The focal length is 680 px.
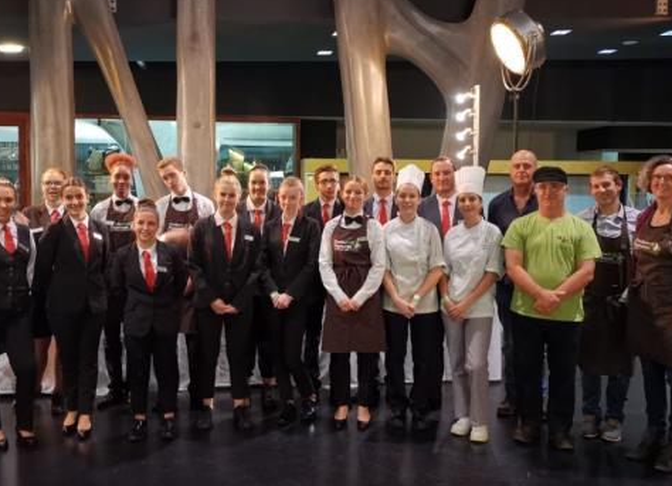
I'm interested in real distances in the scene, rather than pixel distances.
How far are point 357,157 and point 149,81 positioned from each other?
12.8 feet

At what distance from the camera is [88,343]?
144 inches

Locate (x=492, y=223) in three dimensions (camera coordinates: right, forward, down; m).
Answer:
(0.95, 4.15, -0.12)

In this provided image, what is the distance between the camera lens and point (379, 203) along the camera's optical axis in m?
4.54

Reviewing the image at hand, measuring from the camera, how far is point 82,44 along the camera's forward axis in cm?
796

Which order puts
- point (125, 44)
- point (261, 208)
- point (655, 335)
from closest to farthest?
point (655, 335)
point (261, 208)
point (125, 44)

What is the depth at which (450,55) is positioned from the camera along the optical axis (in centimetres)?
672

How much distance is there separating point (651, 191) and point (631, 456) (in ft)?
4.53

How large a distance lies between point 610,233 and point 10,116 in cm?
793

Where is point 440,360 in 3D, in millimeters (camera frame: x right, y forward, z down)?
(604, 3993, 684)

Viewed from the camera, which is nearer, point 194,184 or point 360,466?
point 360,466

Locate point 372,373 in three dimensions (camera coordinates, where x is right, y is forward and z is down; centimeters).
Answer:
(21, 405, 77)

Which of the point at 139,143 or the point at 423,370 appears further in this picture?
the point at 139,143

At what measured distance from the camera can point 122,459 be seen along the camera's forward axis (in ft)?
11.3

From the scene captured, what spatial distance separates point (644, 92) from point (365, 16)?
499 centimetres

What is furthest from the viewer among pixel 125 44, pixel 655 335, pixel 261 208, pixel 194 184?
pixel 125 44

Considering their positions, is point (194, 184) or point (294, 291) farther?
point (194, 184)

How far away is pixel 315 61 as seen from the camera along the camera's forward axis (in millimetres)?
9086

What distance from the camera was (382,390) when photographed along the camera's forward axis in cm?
468

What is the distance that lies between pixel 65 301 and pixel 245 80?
20.0 ft

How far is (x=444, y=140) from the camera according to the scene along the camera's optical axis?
6.77 metres

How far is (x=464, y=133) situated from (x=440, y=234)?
2.32m

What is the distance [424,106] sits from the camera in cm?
937
